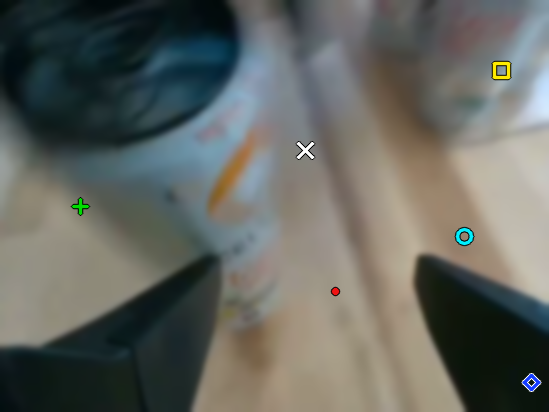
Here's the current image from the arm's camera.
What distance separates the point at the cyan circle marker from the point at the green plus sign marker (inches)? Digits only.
9.6

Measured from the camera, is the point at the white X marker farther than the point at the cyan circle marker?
Yes

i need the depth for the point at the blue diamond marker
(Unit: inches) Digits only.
2.4

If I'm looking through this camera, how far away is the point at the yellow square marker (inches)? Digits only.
8.1

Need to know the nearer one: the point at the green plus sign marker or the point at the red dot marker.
point at the red dot marker

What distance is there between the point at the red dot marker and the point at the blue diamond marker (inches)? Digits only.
5.8

